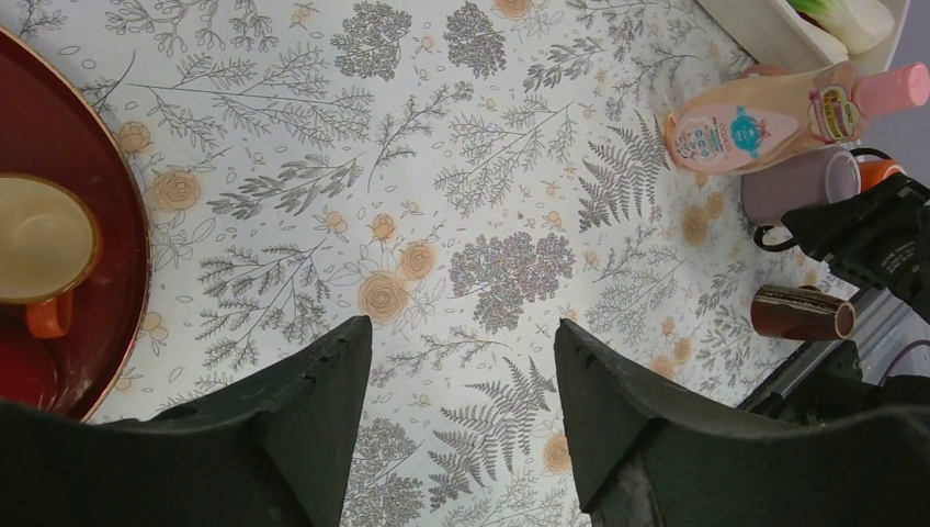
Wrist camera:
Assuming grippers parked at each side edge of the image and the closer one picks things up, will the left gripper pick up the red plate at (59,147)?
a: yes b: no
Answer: a
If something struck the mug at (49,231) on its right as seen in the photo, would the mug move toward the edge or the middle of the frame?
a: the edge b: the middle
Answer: a
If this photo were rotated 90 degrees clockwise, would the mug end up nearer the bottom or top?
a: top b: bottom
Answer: a
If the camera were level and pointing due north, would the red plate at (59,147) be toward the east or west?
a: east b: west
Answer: b
